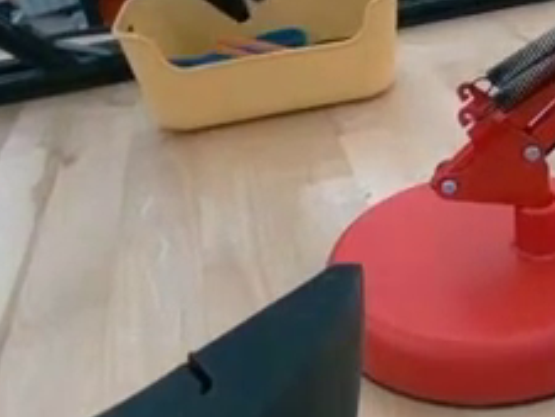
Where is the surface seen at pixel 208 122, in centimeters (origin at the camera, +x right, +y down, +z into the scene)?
(-4.7, -6.2, 59.0)

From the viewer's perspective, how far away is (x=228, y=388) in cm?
7.3

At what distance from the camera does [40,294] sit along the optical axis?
44.8 centimetres

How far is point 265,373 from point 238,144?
1.636 ft

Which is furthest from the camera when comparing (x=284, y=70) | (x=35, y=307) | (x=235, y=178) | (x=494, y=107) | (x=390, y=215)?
(x=284, y=70)

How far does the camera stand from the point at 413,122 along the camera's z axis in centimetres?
54.2

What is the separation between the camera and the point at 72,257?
47.5cm

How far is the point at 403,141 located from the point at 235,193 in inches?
4.43

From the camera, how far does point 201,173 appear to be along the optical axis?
537 mm

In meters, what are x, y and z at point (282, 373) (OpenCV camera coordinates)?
(0.001, 0.015, 0.075)

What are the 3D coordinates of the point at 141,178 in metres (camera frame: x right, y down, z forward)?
(-0.085, -0.020, 0.547)

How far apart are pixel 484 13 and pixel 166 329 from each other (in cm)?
47.4

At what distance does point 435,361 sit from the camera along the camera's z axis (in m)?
0.304

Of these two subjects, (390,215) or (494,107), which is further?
(390,215)

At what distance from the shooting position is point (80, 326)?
1.351ft

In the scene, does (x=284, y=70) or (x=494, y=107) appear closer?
(x=494, y=107)

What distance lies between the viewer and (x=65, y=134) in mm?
646

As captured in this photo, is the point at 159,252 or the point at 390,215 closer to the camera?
the point at 390,215

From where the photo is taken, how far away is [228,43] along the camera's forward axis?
0.677 metres

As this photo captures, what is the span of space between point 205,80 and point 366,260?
252 mm

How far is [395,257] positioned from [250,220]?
13.1 centimetres

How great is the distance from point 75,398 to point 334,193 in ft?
0.602

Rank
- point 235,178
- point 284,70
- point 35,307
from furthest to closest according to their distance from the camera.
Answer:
point 284,70
point 235,178
point 35,307
